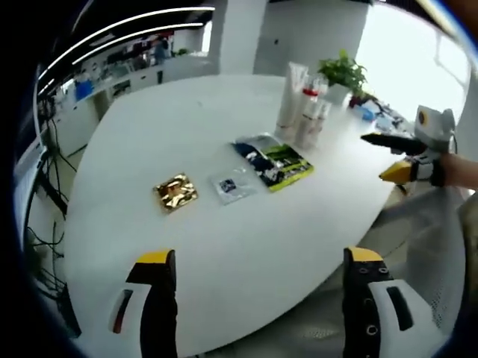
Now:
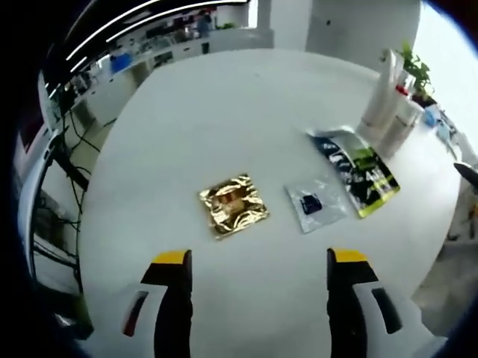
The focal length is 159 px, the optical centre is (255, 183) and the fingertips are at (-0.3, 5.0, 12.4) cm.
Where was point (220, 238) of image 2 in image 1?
[166, 214]
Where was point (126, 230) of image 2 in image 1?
[102, 222]
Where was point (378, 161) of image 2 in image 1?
[292, 152]
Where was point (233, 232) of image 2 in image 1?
[174, 209]
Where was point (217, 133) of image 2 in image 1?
[165, 149]
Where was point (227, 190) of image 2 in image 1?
[172, 184]
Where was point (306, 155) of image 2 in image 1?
[227, 156]
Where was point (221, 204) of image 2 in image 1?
[168, 193]
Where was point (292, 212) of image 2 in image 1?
[214, 193]
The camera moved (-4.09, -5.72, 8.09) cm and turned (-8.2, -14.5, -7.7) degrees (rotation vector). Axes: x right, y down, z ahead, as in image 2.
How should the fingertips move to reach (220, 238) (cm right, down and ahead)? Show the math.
Same point in image 1: (166, 214)
Lens distortion: large, but it has little effect on this depth
Without the rotation = (166, 214) rotated by (8.2, 14.5, 7.7) degrees = (212, 181)
Disparity in y = 181 - 238 = -57 px
Pixels from centre = 181 - 183 = -2 px
Depth = (focal length * move down - pixels from centre * move ahead) / disparity = (159 * (-5.72) - (-2) * 8.09) / (-57) = (-909.48 - (-16.18)) / (-57) = -893.3 / (-57) = 15.7 cm
Right of the camera ~ -3.6 cm
Down from the camera ~ 5.8 cm
From the fingertips = (right, down, depth) - fingertips = (-3.6, 5.8, 15.7) - (-0.3, 5.0, 12.4) = (-3.3, 0.8, 3.3) cm
Between the fingers? no
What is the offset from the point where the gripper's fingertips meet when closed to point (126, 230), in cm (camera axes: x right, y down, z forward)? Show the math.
Same point in image 1: (102, 222)
Lens distortion: too large to triangulate
Depth by eye ~ 14.7 cm
Right of the camera ~ -16.6 cm
Down from the camera ~ 6.1 cm
From the fingertips = (right, down, depth) - fingertips = (-16.6, 6.1, 14.7) - (-0.3, 5.0, 12.4) = (-16.3, 1.1, 2.3) cm
Between the fingers? no
